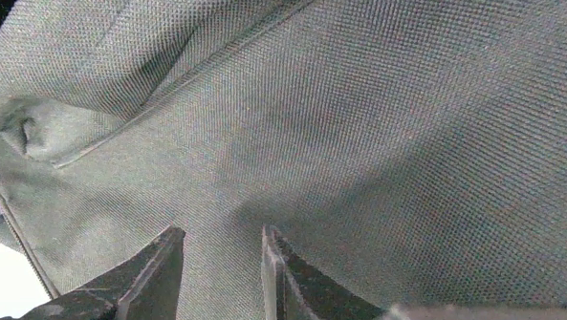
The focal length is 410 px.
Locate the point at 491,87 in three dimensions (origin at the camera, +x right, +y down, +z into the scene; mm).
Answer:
(52, -18, 111)

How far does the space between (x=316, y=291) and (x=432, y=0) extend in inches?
3.06

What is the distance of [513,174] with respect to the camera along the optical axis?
0.364 feet

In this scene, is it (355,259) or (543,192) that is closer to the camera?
(543,192)

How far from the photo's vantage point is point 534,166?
10.8 centimetres

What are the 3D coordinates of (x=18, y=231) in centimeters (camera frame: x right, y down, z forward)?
(-14.8, 4.0, 21.2)

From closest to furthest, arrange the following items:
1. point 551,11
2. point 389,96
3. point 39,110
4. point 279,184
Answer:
point 551,11
point 389,96
point 279,184
point 39,110

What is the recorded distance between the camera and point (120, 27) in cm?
12.3

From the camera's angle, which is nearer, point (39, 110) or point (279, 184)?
point (279, 184)

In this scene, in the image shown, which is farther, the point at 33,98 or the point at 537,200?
the point at 33,98

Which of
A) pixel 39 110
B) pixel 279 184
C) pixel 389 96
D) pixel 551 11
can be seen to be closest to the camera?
pixel 551 11

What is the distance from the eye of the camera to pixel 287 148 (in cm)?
14.1

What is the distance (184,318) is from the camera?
0.177 m

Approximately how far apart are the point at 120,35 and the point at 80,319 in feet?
0.307

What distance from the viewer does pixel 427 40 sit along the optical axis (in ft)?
0.375

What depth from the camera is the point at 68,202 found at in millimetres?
199

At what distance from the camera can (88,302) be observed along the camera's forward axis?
0.241 feet

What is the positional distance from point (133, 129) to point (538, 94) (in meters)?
0.141

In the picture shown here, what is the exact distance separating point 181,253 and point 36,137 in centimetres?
10.5

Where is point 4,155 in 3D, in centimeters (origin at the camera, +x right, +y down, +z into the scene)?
(-14.6, -0.3, 20.0)

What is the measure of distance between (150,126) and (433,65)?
108 millimetres

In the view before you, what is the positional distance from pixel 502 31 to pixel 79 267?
0.204 m

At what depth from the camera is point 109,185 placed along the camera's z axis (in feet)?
0.611
